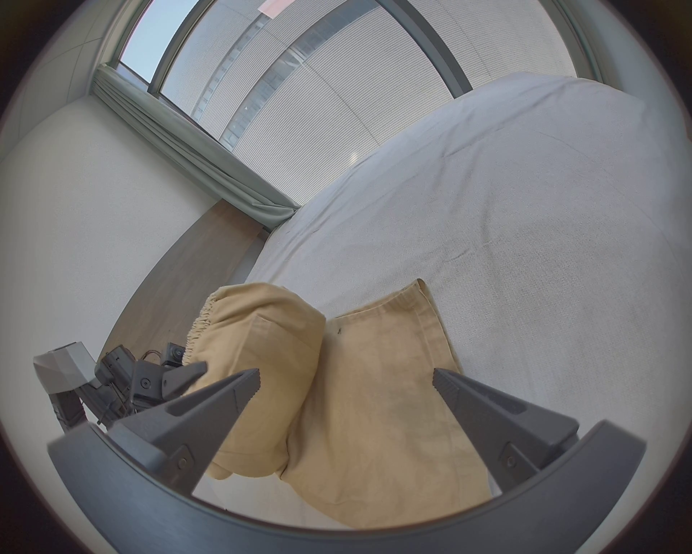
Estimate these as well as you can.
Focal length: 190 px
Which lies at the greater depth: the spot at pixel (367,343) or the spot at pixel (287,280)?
Between the spot at pixel (367,343) and the spot at pixel (287,280), the greater distance from the camera belongs to the spot at pixel (287,280).
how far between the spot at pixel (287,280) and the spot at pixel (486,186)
Between the spot at pixel (287,280) and the spot at pixel (486,186), the distance is 543 mm.
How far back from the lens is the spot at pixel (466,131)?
The camera's distance to the spot at pixel (466,131) comes out to 378 mm.
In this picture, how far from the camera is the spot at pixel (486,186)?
The distance between the lens and the spot at pixel (486,186) is 238 mm.
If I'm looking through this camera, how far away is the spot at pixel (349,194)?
In this image, the depth of the spot at pixel (349,194) is roughly 665 mm.
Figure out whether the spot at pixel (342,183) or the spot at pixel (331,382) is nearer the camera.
The spot at pixel (331,382) and the spot at pixel (342,183) differ in depth, and the closer of them is the spot at pixel (331,382).
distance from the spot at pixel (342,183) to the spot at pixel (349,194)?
Going straight from the spot at pixel (342,183) to the spot at pixel (349,194) covers 248 mm.
